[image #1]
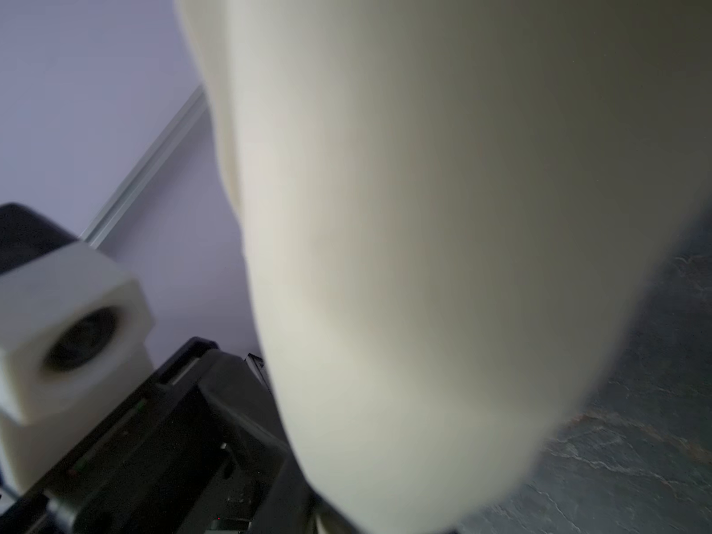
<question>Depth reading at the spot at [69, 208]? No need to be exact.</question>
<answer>18 inches.</answer>
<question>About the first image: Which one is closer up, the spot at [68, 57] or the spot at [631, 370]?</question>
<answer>The spot at [631, 370].</answer>
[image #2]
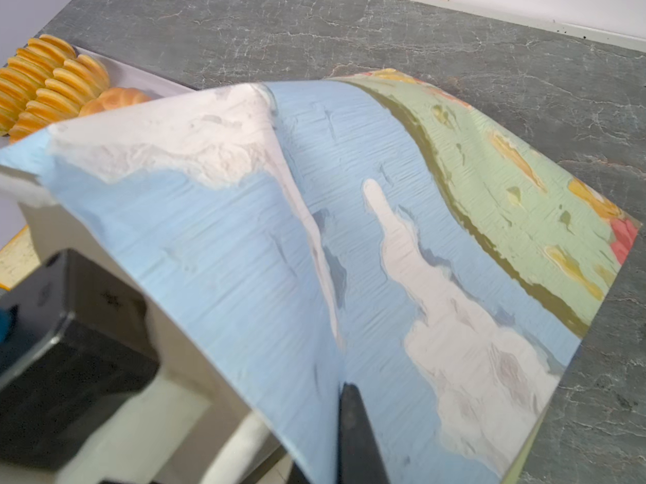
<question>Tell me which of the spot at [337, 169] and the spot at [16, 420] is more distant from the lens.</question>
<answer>The spot at [337, 169].</answer>
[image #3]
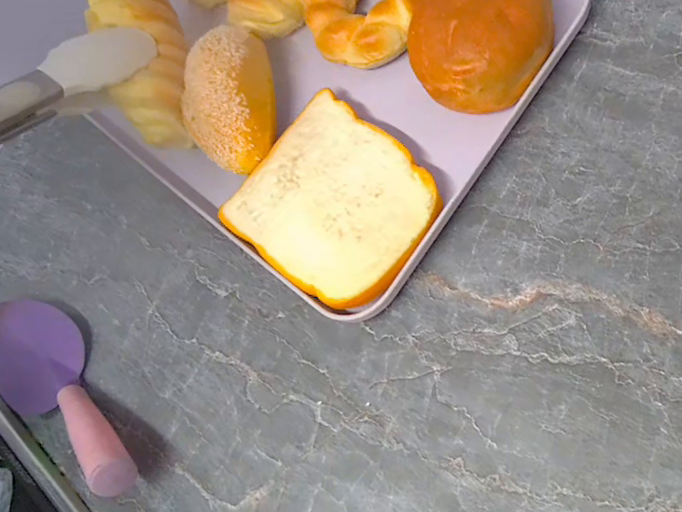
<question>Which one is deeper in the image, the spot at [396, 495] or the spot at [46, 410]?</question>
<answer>The spot at [46, 410].</answer>
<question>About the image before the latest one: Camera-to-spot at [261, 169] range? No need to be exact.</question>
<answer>4 inches.</answer>
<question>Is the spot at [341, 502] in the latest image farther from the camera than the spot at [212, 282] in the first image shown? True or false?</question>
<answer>False.</answer>
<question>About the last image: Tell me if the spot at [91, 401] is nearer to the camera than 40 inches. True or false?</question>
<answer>True.</answer>
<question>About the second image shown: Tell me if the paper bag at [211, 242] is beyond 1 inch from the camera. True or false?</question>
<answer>True.</answer>
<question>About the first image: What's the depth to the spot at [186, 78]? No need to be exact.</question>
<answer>20 inches.</answer>
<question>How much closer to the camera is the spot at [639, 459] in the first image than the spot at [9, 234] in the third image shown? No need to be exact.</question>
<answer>15 inches.</answer>
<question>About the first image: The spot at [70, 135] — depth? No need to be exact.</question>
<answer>17 inches.</answer>
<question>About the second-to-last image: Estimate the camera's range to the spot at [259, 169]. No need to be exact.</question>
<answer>4 inches.</answer>
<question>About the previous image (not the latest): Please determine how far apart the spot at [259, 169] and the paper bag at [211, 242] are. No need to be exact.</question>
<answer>1 inch.</answer>
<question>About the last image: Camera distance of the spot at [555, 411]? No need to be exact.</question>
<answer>13 inches.</answer>
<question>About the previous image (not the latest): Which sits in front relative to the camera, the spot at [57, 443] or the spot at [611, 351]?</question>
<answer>The spot at [57, 443].</answer>
